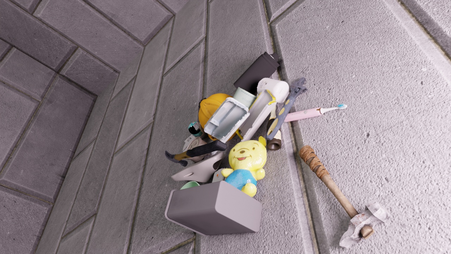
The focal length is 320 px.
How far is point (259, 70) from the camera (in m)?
1.224
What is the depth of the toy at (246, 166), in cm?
103.5
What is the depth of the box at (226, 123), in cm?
113.3
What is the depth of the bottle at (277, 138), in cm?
107.5
